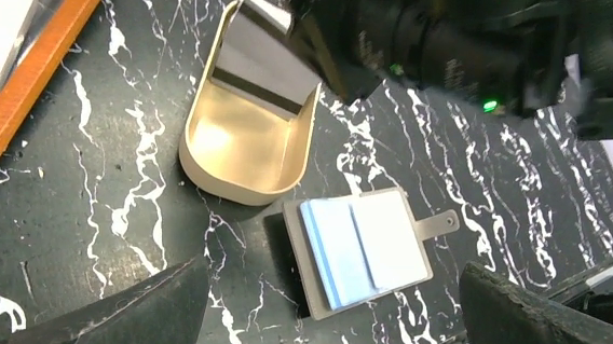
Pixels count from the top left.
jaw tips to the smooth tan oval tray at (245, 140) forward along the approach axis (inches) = 8.5
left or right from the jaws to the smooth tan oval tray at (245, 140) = left
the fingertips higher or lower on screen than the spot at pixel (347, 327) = higher
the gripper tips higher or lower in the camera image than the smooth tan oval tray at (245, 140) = lower
